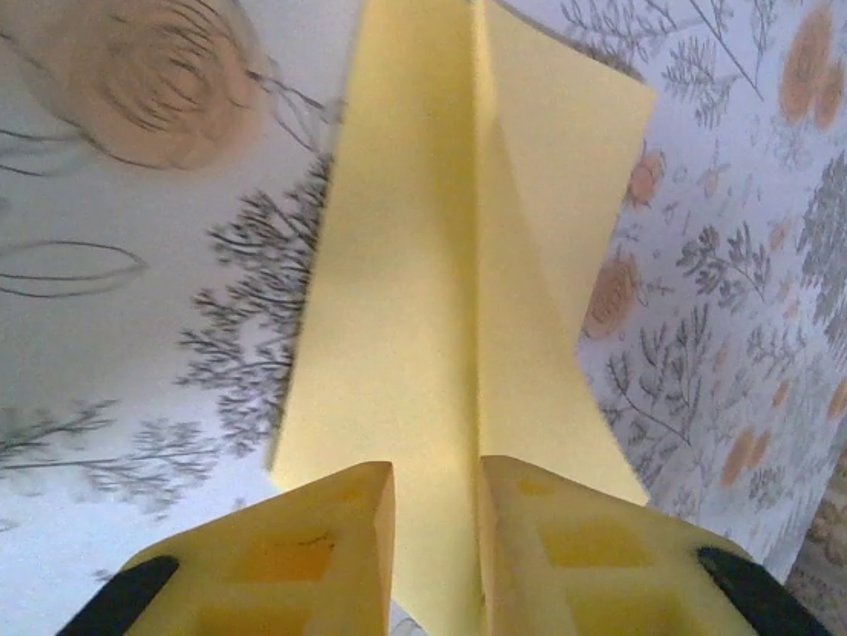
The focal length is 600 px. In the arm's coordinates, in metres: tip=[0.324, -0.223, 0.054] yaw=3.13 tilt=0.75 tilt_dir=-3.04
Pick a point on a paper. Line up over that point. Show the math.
Paper: pixel (423, 376)
Spot straight below the gripper: (306, 390)
Offset right in the image ≈ 0.029 m
Offset up in the image ≈ -0.008 m, after correcting for the viewing angle (in raw pixels, the point is above the landing spot)
Image right, in the arm's axes = (cos(yaw), sin(yaw)) = (cos(3.13), sin(3.13)) = (-1.000, 0.012)
Image up, in the arm's axes = (-sin(yaw), cos(yaw)) = (-0.012, -1.000)
Move = offset right × image right + offset up × image up = 0.029 × (-1.000, 0.012) + (-0.008) × (-0.012, -1.000) = (-0.029, 0.008) m
New position = tip + move = (0.324, -0.223) + (-0.029, 0.008) = (0.295, -0.215) m
Distance to move = √((-0.029)² + 0.008²) = 0.030 m
Lined up to begin with (within 0.02 m)? 0.030 ≥ 0.02, so no
